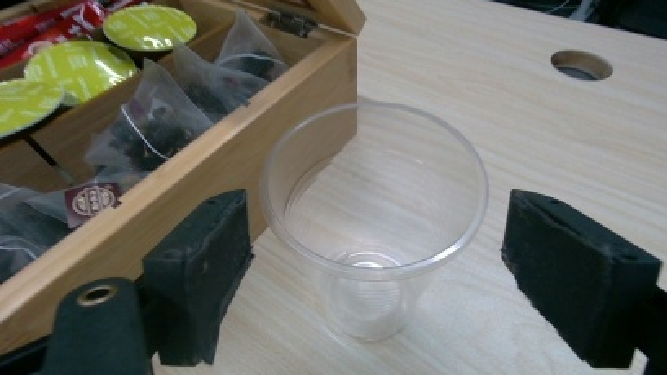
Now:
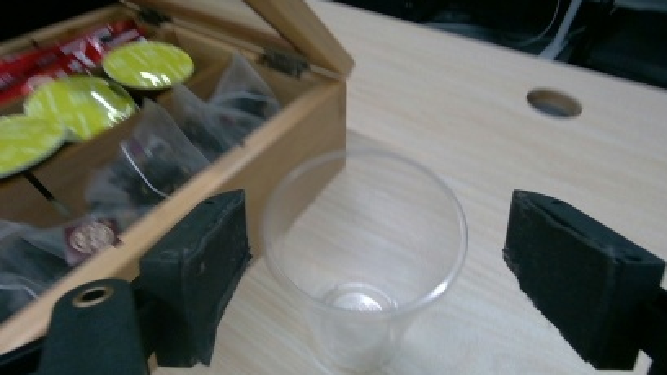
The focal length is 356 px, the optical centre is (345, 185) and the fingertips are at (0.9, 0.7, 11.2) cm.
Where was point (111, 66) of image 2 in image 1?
[111, 28]
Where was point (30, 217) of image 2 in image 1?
[31, 181]
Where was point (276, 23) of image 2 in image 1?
out of view
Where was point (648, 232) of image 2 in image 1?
out of view
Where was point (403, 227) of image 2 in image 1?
[417, 190]
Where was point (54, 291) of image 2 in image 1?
[54, 253]
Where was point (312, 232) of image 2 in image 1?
[321, 198]
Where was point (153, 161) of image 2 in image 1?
[155, 124]
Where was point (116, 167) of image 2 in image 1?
[117, 130]
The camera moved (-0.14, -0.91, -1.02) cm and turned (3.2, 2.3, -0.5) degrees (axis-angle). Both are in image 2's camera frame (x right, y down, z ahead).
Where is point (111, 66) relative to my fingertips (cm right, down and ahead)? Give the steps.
In image 1: (111, 28)
Lens distortion: small
With the camera's turn undone = (111, 28) rotated by (-3.2, -2.3, 0.5) degrees = (97, 45)
Disparity in y = 45 − 66 = -21 px
Pixels from centre = 45 − 185 = -140 px
Depth = (focal length × move down − pixels from centre × move ahead) / disparity = (356 × (-0.91) − (-140) × (-1.02)) / (-21) = (-323.96 − 142.8) / (-21) = -466.76 / (-21) = 22.2 cm
Right of the camera = (x − centre x) × depth / focal length = (111 − 345) × 22.2 / 356 = -14.6 cm
Down from the camera = (y − centre y) × depth / focal length = (66 − 185) × 22.2 / 356 = -7.4 cm
From the fingertips = (right, down, depth) − fingertips = (-14.6, -7.4, 22.2) − (0.9, 0.7, 11.2) = (-15.5, -8.1, 11.0) cm
Between the fingers? no
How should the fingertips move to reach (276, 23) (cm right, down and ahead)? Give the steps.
In image 1: out of view, so can't triangulate
Depth ≈ 18.1 cm
Right of the camera = (x − centre x) × depth / focal length = (276 − 345) × 18.1 / 356 = -3.5 cm
Down from the camera = (y − centre y) × depth / focal length = (23 − 185) × 18.1 / 356 = -8.2 cm
From the fingertips = (right, down, depth) − fingertips = (-3.5, -8.2, 18.1) − (0.9, 0.7, 11.2) = (-4.4, -8.9, 6.9) cm
Between the fingers? no
